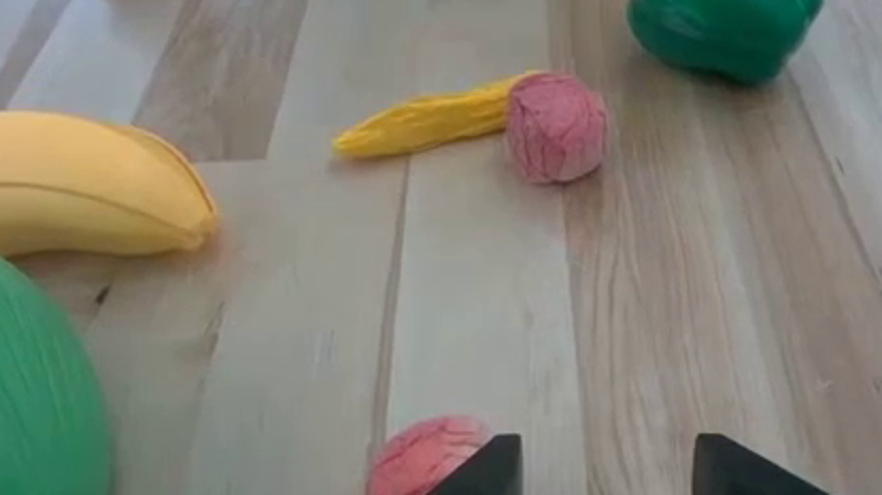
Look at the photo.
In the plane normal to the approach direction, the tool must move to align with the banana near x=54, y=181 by 0.128m left and 0.034m up.
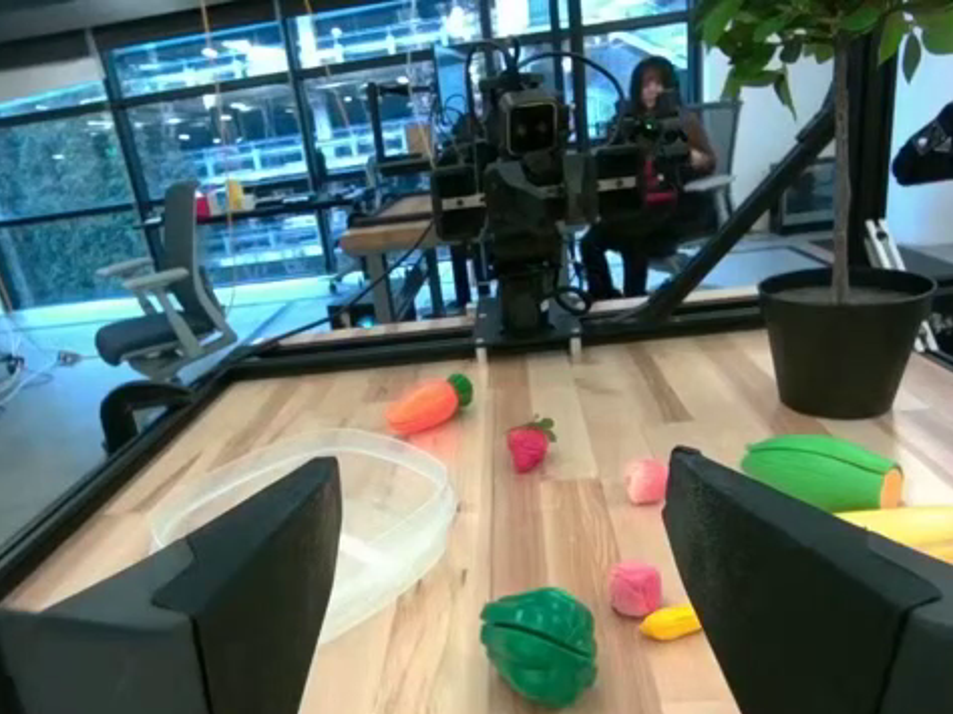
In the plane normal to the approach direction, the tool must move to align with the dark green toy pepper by 0.034m right and 0.147m down.
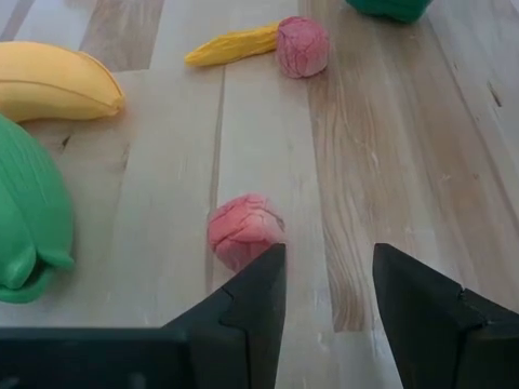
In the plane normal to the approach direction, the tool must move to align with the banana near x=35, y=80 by 0.128m left and 0.050m up.
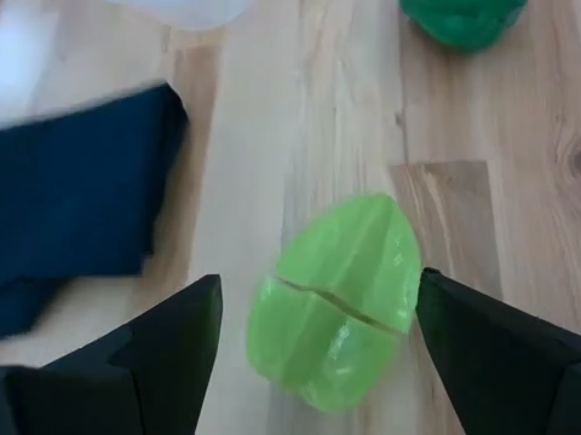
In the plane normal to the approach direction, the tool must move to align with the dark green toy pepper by 0.068m right and 0.078m up.
